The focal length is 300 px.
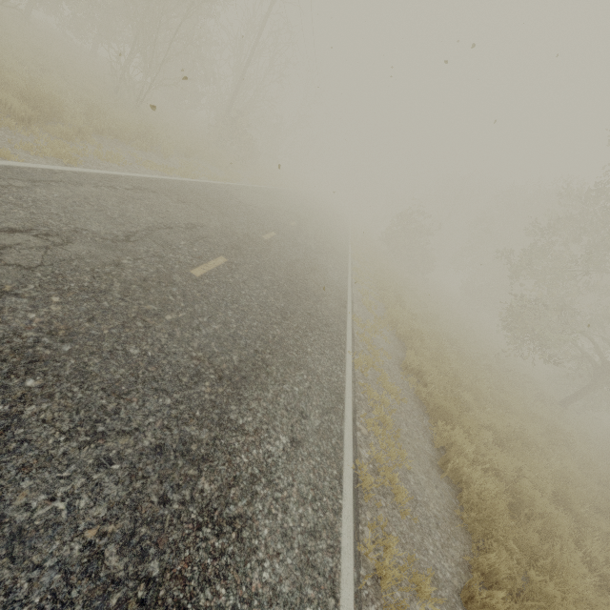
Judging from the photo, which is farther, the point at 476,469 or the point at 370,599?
the point at 476,469

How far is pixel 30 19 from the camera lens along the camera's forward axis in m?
18.1

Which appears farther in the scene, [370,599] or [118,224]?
[118,224]

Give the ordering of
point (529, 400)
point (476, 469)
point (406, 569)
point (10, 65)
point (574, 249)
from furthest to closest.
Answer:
point (574, 249) → point (529, 400) → point (10, 65) → point (476, 469) → point (406, 569)

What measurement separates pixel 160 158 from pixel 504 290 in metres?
33.7

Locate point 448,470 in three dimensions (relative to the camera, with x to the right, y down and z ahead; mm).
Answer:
(2543, 2931, 5406)

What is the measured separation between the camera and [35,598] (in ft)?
5.70

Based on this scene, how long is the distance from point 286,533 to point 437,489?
11.5 ft

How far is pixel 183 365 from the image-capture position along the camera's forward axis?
375 cm

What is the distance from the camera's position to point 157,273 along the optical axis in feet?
16.4

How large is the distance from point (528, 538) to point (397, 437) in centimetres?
268

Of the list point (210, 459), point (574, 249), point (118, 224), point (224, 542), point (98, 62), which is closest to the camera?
point (224, 542)

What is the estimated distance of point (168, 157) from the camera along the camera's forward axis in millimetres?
12258

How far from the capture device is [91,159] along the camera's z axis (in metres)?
7.91

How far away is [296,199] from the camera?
82.4ft

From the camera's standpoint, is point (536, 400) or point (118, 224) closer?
point (118, 224)

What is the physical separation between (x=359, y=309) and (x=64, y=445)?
9562 millimetres

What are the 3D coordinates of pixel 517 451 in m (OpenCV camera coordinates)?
(5.71, 3.94, 8.21)

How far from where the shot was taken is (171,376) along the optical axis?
11.5ft

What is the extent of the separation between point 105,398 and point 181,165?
1265 centimetres

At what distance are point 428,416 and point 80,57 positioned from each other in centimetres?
2729

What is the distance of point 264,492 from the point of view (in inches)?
122
